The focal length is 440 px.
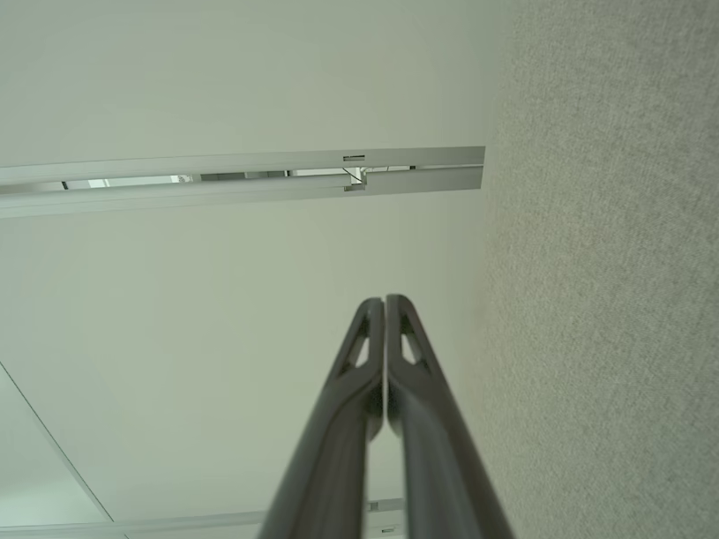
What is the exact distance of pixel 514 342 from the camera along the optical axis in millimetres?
328

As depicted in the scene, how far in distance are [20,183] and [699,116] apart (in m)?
0.854

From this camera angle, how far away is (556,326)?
0.262 m

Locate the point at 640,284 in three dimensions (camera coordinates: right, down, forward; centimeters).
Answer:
(12.2, 0.6, 18.5)

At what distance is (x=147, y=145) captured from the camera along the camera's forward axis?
687 mm

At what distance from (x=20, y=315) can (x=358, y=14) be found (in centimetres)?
80.9

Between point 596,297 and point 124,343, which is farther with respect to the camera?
point 124,343

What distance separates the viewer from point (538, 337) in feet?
0.935

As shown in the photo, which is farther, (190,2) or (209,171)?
(209,171)

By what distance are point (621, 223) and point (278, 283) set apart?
690 mm

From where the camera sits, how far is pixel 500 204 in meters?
0.355

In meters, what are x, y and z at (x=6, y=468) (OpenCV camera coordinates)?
(-0.876, 0.495, 1.060)

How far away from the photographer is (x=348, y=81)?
652 millimetres

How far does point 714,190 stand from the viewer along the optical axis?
0.146 m

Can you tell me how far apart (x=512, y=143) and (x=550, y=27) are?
86 millimetres

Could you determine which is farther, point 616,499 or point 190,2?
point 190,2

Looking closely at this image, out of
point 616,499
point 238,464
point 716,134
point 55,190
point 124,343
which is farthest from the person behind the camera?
point 238,464

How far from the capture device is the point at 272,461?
110.6 cm

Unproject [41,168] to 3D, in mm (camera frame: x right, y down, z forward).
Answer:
(-499, -159, 681)

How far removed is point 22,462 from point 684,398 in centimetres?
136.7

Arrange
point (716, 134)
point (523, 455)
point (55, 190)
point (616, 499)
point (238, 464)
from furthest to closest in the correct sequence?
point (238, 464), point (55, 190), point (523, 455), point (616, 499), point (716, 134)

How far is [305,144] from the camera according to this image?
0.701m

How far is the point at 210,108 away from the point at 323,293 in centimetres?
37.6
